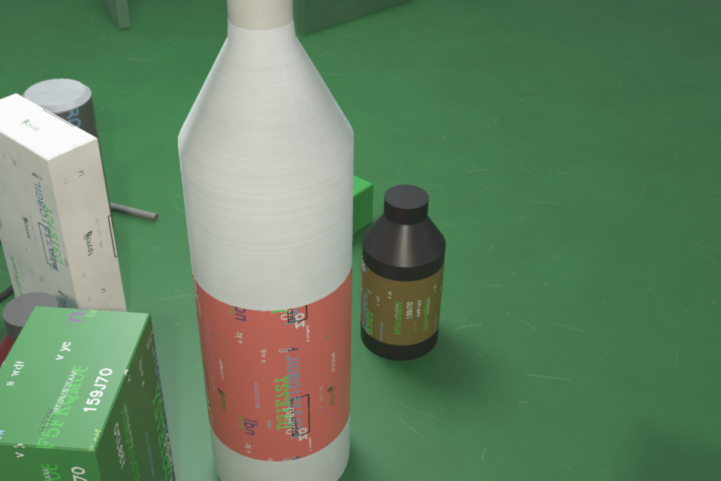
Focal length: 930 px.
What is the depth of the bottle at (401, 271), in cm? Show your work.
Real size ≈ 5.6 cm
Endpoints: (362, 269), (442, 275)
Size in pixels = √((442 - 362)² + (275 - 269)²) = 80 px
Depth = focal length × real size / size in pixels = 930 × 5.6 / 80 = 65.1 cm
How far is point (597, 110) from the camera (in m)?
0.992
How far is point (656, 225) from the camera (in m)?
0.819
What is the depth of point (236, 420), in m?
0.534
